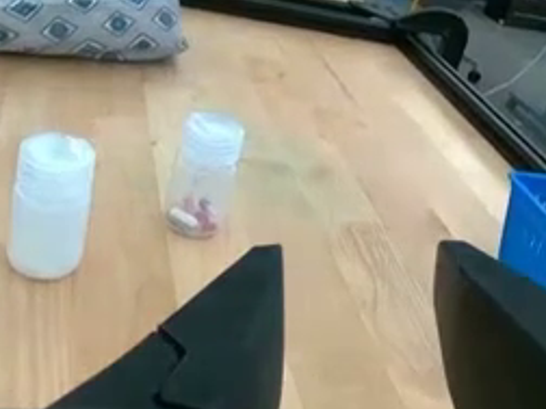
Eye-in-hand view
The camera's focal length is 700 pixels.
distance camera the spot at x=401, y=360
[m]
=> 0.344 metres
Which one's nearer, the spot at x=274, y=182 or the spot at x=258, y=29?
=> The spot at x=274, y=182
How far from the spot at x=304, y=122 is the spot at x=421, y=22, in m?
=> 0.325 metres
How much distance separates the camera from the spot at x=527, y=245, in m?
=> 0.405 metres
